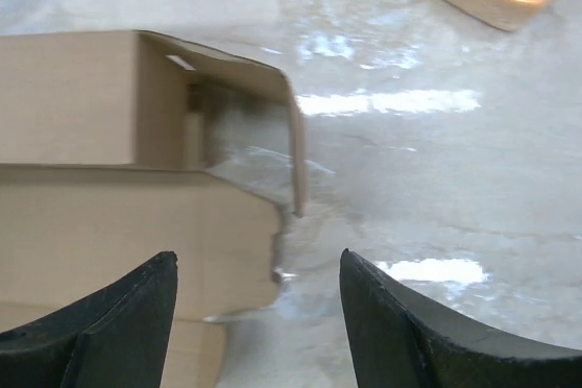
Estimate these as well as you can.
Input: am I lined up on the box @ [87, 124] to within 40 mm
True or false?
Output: false
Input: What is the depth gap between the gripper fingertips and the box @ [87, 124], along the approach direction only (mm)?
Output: 36 mm
